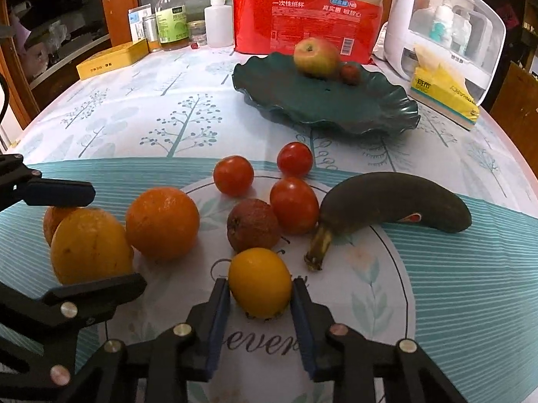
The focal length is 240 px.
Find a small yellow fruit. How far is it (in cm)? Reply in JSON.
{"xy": [260, 282], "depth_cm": 10.7}
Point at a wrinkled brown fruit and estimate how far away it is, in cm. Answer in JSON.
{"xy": [253, 224], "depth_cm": 12.8}
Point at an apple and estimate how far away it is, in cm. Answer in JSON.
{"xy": [315, 57], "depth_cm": 25.7}
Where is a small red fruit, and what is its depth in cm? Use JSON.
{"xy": [350, 73], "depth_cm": 27.5}
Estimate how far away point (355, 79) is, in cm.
28.1
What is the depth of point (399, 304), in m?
0.125
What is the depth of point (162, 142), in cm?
21.0
